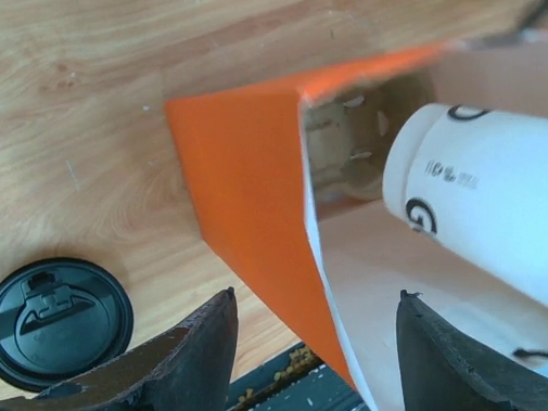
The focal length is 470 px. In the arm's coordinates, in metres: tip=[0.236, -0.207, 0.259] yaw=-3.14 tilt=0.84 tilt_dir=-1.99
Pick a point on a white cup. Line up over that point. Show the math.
White cup: pixel (524, 188)
Where the gripper would land: (305, 292)
Error right in the picture ≈ 0.086 m
Error up in the picture ≈ 0.035 m
Picture right, in the arm's axes = (cos(yaw), sin(yaw)) = (cos(-3.14), sin(-3.14)) = (-1.000, -0.002)
Picture up, in the arm's axes = (-sin(yaw), cos(yaw)) = (0.002, -1.000)
Move = error right · picture right + error up · picture up = 0.086 · (-1.000, -0.002) + 0.035 · (0.002, -1.000) = (-0.086, -0.035) m
New position = tip + move = (0.236, -0.207) + (-0.086, -0.035) = (0.150, -0.242) m
Length of the move = √((-0.086)² + (-0.035)²) = 0.093 m
Lined up to begin with (within 0.02 m)? 0.093 ≥ 0.02, so no
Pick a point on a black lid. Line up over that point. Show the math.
Black lid: pixel (58, 310)
Where the gripper would land: (305, 292)
Error right in the picture ≈ -0.091 m
Error up in the picture ≈ -0.056 m
Picture right, in the arm's axes = (cos(yaw), sin(yaw)) = (cos(-3.14), sin(-3.14)) = (-1.000, -0.002)
Picture up, in the arm's axes = (-sin(yaw), cos(yaw)) = (0.002, -1.000)
Move = error right · picture right + error up · picture up = -0.091 · (-1.000, -0.002) + (-0.056) · (0.002, -1.000) = (0.091, 0.056) m
New position = tip + move = (0.236, -0.207) + (0.091, 0.056) = (0.327, -0.151) m
Length of the move = √(0.091² + 0.056²) = 0.107 m
Lined up to begin with (within 0.02 m)? 0.107 ≥ 0.02, so no
